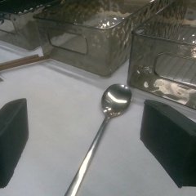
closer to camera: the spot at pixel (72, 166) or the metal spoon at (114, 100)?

spot at pixel (72, 166)

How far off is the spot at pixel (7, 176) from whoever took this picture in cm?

6.5

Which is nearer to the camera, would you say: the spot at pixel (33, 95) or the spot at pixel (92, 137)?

spot at pixel (92, 137)

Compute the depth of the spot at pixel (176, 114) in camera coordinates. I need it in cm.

8.7

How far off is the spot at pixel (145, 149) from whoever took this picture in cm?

18.8

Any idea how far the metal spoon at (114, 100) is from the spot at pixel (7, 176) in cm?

18.1

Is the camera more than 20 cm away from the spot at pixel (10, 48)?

Yes.

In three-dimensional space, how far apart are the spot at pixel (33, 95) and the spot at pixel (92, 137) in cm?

11.5

